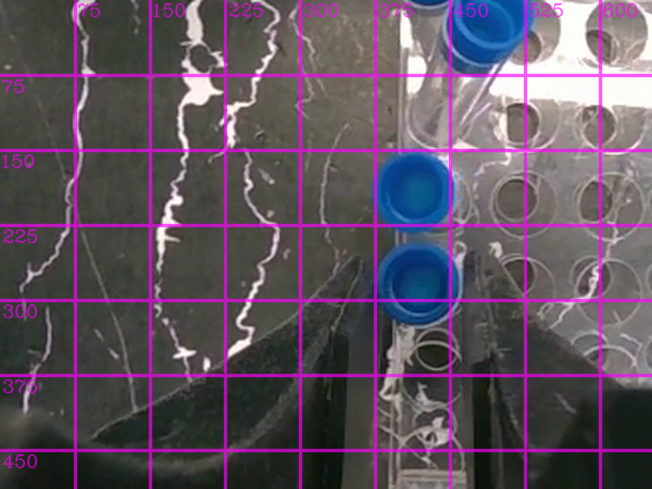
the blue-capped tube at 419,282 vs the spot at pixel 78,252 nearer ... blue-capped tube at 419,282
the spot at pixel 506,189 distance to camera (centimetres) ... 21.4
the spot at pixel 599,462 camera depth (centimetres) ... 4.0
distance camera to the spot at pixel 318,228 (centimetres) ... 22.4
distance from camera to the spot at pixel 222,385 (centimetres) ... 9.2
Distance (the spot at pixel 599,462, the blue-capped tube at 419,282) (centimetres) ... 9.8
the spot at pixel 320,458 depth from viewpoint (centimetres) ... 10.3
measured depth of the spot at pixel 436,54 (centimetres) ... 21.4
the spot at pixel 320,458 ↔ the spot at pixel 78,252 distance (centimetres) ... 14.6
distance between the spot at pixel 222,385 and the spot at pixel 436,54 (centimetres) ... 14.2
